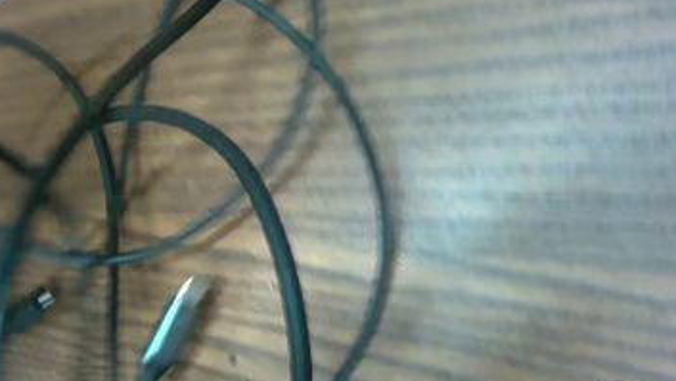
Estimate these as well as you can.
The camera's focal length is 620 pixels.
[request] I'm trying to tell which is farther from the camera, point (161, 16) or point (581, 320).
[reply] Point (161, 16)
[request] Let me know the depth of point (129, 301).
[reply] 22.5 cm
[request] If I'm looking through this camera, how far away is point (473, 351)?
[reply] 19.1 cm
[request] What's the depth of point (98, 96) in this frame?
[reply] 23.8 cm
